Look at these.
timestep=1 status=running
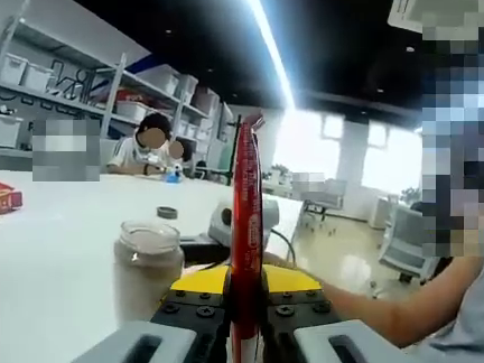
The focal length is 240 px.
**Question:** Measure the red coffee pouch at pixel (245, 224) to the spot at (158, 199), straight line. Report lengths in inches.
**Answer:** 40.5 inches

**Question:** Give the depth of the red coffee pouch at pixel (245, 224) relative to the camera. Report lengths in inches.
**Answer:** 4.0 inches

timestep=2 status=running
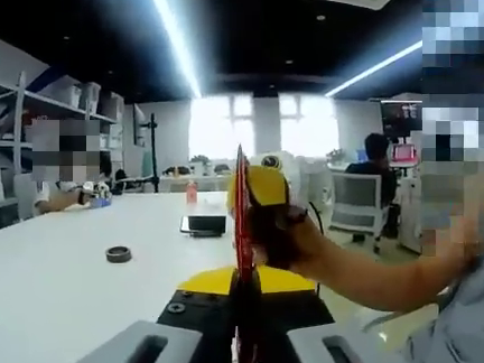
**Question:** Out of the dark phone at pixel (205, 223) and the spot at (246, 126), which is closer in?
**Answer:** The dark phone at pixel (205, 223)

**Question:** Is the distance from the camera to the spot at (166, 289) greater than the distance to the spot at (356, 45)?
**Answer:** No

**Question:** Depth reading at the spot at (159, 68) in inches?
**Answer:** 141.8 inches

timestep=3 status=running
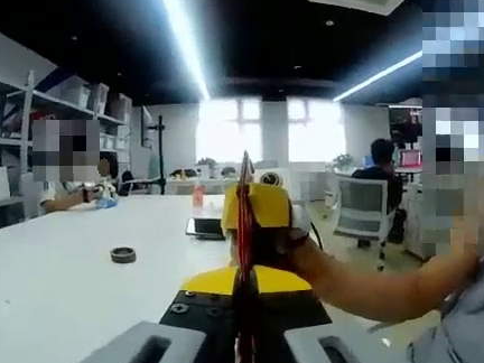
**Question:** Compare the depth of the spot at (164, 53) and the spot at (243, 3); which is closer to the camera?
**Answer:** The spot at (243, 3)

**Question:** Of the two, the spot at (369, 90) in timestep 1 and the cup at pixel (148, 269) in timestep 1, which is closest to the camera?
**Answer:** The cup at pixel (148, 269) in timestep 1

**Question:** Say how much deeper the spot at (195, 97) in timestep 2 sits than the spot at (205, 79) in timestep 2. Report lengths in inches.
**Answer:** 35.5 inches

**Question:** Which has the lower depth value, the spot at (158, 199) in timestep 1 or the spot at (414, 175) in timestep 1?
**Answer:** The spot at (158, 199) in timestep 1

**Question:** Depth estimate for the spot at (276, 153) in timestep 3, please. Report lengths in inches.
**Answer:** 209.2 inches

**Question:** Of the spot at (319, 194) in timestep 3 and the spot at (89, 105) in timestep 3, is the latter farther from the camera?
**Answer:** No

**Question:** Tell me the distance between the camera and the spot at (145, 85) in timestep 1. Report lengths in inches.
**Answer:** 113.6 inches

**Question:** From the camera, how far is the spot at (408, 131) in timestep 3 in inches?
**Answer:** 86.4 inches

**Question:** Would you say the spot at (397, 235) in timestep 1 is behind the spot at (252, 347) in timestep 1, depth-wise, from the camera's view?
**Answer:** Yes

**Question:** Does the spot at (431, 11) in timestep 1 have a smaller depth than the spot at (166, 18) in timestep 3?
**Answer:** Yes

